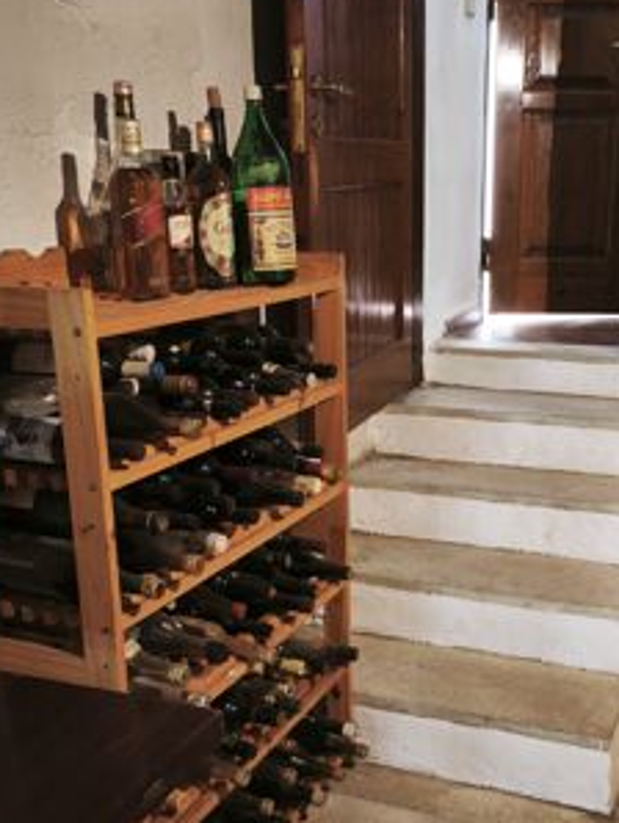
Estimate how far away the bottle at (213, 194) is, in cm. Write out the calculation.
Edge pixels: (205, 120), (219, 289)
Real span ≈ 30.5 cm
Span in pixels = √((219 − 205)² + (289 − 120)²) = 170 px
Focal length ≈ 980 px
Depth = focal length × real span / span in pixels = 980 × 30.5 / 170 = 175.8 cm
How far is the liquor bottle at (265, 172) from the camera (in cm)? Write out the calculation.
Edge pixels: (255, 85), (269, 284)
Real span ≈ 37.8 cm
Span in pixels = √((269 − 255)² + (284 − 85)²) = 199 px
Depth = focal length × real span / span in pixels = 980 × 37.8 / 199 = 186.2 cm
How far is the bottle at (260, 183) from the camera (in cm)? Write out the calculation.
Edge pixels: (255, 85), (269, 284)
Real span ≈ 37.8 cm
Span in pixels = √((269 − 255)² + (284 − 85)²) = 199 px
Depth = focal length × real span / span in pixels = 980 × 37.8 / 199 = 186.2 cm
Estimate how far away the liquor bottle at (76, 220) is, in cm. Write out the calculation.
Edge pixels: (66, 152), (82, 287)
Real span ≈ 21.8 cm
Span in pixels = √((82 − 66)² + (287 − 152)²) = 136 px
Depth = focal length × real span / span in pixels = 980 × 21.8 / 136 = 157.1 cm
